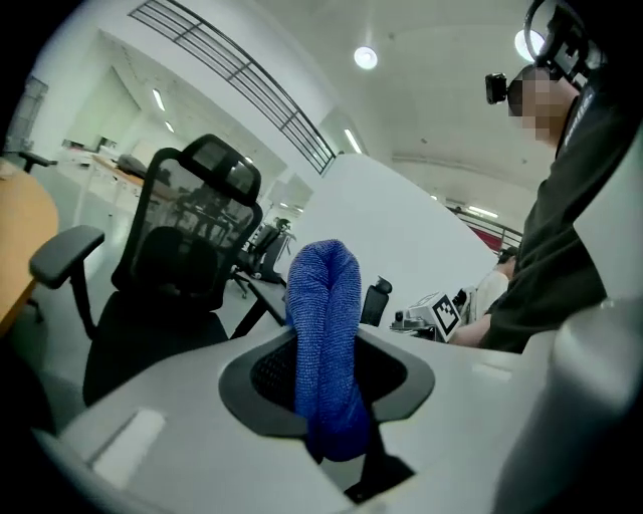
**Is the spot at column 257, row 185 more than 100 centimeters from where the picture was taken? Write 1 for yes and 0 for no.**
0

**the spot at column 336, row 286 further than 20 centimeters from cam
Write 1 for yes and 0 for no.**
0

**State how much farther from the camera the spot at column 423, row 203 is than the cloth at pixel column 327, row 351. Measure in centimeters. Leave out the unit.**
202

